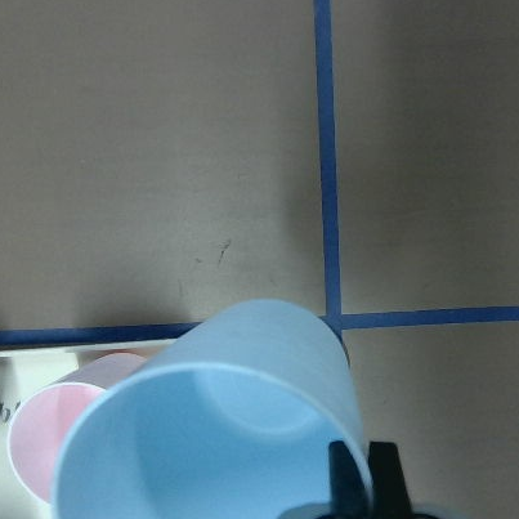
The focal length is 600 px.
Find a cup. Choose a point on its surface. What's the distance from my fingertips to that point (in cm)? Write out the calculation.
Where the fingertips would meet: at (371, 478), depth ≈ 16.0 cm
Cup: at (211, 441), depth ≈ 20.3 cm
Forward = object depth - fingertip depth = 20.3 - 16.0 = 4.3 cm
Right of the fingertips ≈ -5.1 cm
Down from the fingertips ≈ 0.3 cm
Straight-line distance = sqrt(forward^2 + right^2 + down^2) = sqrt(4.3^2 + (-5.1)^2 + 0.3^2) = 6.7 cm
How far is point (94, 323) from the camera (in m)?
0.391
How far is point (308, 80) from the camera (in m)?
0.366
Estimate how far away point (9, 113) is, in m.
0.368
